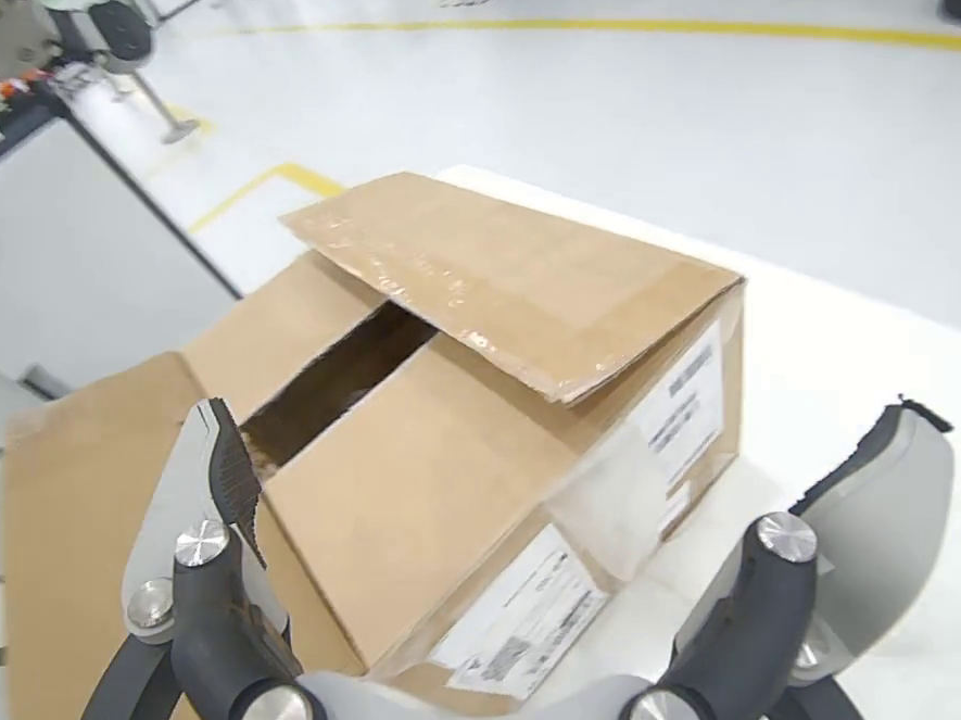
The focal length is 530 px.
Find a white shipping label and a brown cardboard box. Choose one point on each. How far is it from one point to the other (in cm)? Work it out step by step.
White shipping label: pixel (504, 646), depth ≈ 26.3 cm
Brown cardboard box: pixel (475, 395), depth ≈ 25.9 cm
Offset in the image plane ≈ 12.4 cm
Depth offset = 26.3 - 25.9 = 0.4 cm
Total distance = sqrt(offset in the image plane^2 + depth offset^2) = sqrt(12.4^2 + 0.4^2) = 12.4 cm
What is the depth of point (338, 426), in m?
0.280
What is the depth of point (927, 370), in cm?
35.3
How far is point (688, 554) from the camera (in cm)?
33.4
